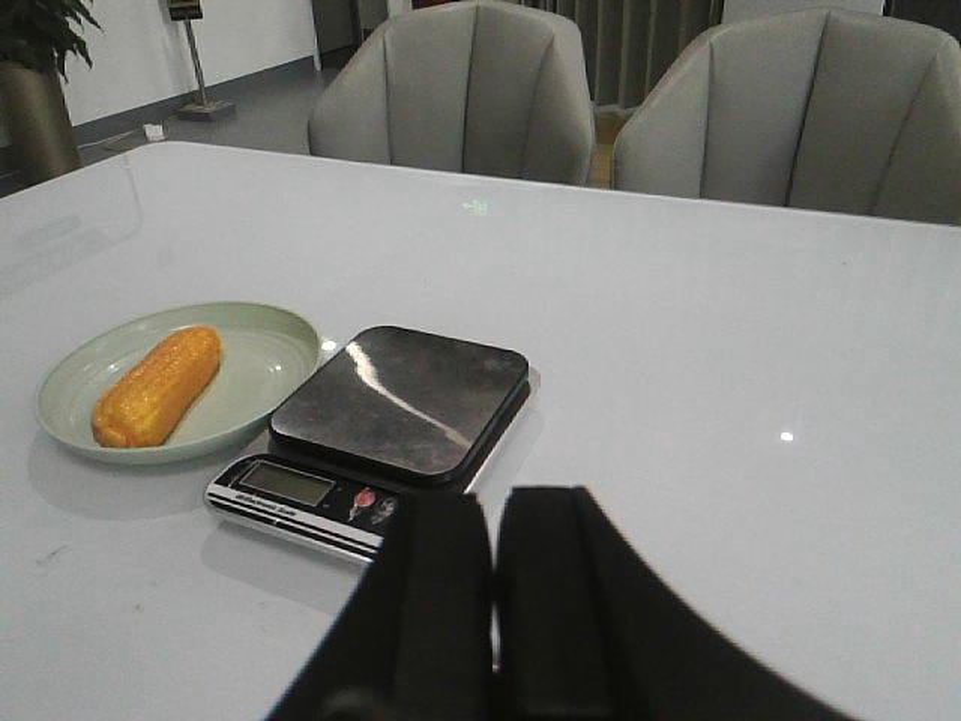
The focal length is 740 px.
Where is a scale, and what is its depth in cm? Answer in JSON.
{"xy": [401, 416], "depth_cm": 46.3}
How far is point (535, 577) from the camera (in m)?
0.087
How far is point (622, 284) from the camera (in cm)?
69.4
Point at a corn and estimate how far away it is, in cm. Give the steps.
Position in the image: (138, 412)
Edge pixels: (137, 365), (182, 415)
Size in the image = sqrt((182 - 137)**2 + (415 - 365)**2) = 67 px
Real size ~ 4.6 cm
Depth = focal length * real size / size in the image = 740 * 4.6 / 67 = 50.8 cm
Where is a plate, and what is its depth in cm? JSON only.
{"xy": [272, 346], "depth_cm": 59.9}
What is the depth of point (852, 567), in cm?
40.0
